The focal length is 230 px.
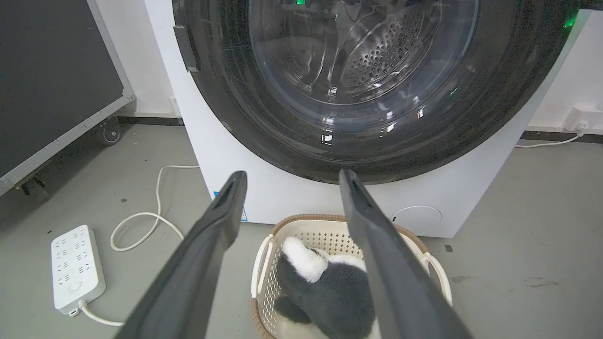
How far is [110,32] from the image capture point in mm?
886

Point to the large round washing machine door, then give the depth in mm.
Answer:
(263, 117), 384 mm

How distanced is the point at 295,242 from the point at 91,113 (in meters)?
0.984

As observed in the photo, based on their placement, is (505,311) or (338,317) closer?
(338,317)

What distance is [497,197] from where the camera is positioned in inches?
27.73

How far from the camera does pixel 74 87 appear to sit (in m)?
0.796

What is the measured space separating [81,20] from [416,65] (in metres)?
1.123

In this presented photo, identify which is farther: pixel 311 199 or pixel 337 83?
pixel 311 199

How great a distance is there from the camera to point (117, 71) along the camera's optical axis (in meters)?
0.958

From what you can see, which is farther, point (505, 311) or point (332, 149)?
point (505, 311)

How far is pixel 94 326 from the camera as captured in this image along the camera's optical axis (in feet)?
1.512

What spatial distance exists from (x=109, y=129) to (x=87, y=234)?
0.579 metres

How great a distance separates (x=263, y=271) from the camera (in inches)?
16.08

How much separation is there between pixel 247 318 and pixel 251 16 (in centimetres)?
55.4

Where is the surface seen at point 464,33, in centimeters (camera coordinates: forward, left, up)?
(30.8, -22.9, 18.4)

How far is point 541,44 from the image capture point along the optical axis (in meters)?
0.255

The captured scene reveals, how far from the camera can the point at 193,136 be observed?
457 millimetres

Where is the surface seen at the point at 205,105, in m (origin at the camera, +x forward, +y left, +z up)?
(0.410, 0.168, 0.106)
